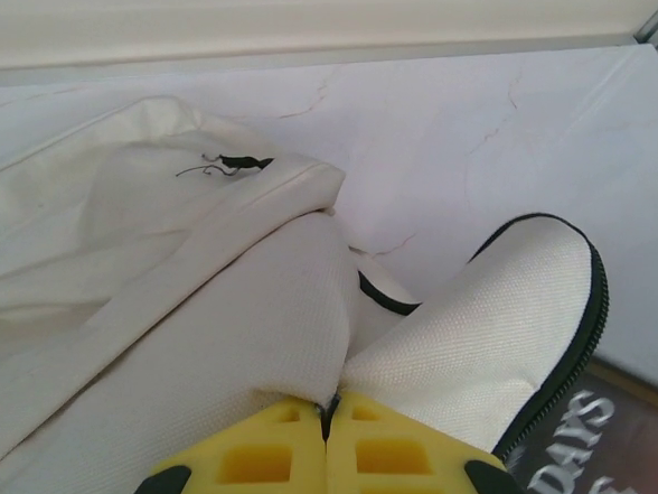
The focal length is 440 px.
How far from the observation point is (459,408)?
0.107 meters

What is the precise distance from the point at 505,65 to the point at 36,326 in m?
0.538

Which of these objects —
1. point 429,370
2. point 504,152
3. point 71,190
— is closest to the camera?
point 429,370

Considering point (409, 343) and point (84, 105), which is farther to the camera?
point (84, 105)

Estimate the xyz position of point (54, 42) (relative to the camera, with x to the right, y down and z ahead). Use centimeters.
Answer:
(-26.4, -19.7, 41.6)

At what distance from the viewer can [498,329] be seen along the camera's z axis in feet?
0.352

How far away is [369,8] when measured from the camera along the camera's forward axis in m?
0.473

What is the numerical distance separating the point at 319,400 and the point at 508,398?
5.9cm

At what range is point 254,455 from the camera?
0.072m

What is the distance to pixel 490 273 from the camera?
11.5 centimetres

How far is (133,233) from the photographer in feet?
1.075

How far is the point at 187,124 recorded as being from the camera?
0.396 meters

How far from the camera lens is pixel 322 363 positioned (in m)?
0.091

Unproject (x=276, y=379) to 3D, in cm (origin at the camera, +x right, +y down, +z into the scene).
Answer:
(-1.1, 2.7, 9.1)

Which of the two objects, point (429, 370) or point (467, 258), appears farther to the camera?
point (467, 258)

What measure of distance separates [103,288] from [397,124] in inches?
12.47

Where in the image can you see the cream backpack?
(187, 320)

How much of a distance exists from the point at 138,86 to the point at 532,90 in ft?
1.414
